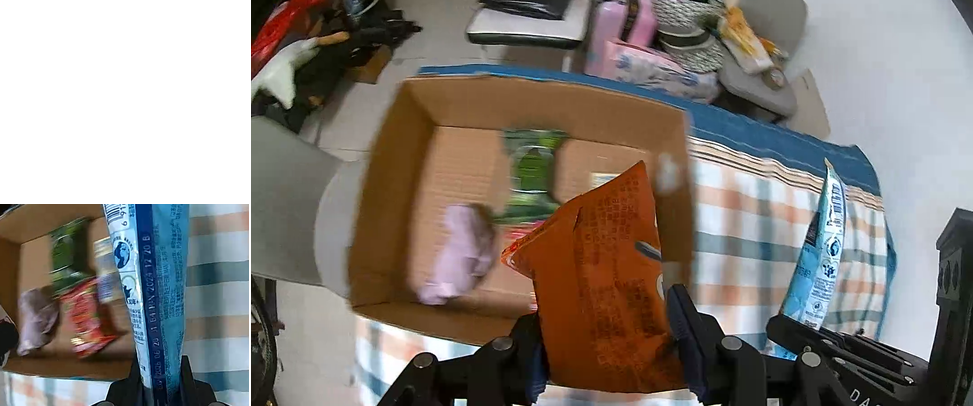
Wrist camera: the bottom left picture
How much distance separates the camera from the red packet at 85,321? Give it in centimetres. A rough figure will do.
Its depth is about 33 centimetres.

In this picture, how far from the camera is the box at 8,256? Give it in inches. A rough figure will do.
Close to 17 inches.

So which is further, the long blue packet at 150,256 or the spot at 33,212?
Farther: the spot at 33,212

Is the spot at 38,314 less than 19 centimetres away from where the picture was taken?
no

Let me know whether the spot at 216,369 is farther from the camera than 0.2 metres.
yes

